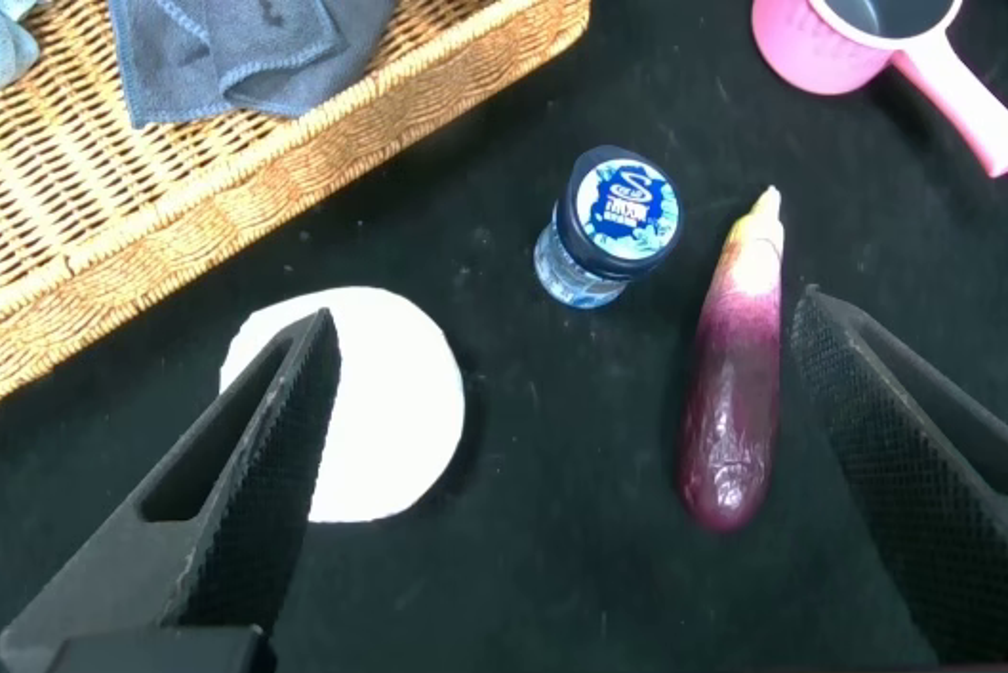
> Length of the straight line joining the purple eggplant at (734, 382) and the blue-lidded jar at (612, 225)?
Approximately 9.4 cm
> From this photo, how wide is the purple eggplant?
Approximately 3.6 cm
> Okay, and how long is the purple eggplant?
Approximately 16.1 cm
> For this image, determine the depth of the blue-lidded jar.
Approximately 22.8 cm
> the depth at the white roll?
Approximately 26.9 cm
